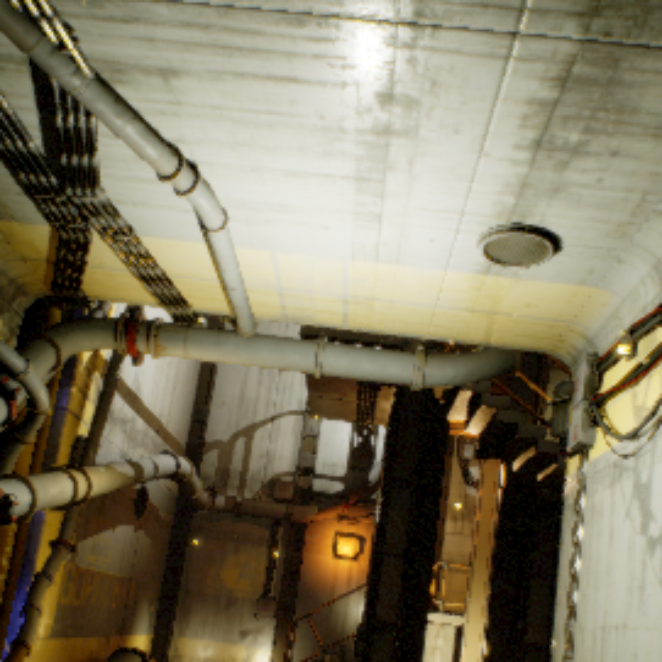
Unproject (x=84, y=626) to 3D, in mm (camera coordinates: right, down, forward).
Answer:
(-5137, 6143, 15303)

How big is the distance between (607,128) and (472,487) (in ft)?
56.1

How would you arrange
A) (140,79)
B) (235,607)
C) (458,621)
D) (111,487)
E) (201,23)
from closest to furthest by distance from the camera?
(201,23)
(140,79)
(111,487)
(458,621)
(235,607)

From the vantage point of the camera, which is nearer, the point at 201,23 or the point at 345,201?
the point at 201,23

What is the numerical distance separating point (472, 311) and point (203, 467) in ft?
47.4

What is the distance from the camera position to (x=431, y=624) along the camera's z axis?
63.7 feet

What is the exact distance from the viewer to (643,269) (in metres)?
8.63

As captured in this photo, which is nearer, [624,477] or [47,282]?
[624,477]

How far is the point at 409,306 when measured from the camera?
34.7 feet

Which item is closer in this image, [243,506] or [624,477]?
[624,477]

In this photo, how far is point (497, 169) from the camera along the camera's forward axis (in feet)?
24.7

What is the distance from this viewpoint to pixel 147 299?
11.6 metres

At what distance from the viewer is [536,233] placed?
8.33 meters

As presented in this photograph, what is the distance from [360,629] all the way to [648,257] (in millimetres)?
9865

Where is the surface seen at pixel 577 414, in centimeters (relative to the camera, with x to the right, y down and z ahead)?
(315, 111, 1003)

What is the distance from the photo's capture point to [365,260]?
9.52 meters

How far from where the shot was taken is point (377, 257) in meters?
9.42

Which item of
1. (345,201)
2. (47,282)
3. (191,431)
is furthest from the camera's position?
(191,431)

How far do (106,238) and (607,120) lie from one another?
5.66m

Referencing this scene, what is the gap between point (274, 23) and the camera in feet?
20.5

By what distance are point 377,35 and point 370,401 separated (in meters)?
12.7

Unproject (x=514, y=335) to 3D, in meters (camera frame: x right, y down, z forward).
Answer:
(2.52, 0.14, 11.03)

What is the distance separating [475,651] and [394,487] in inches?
225
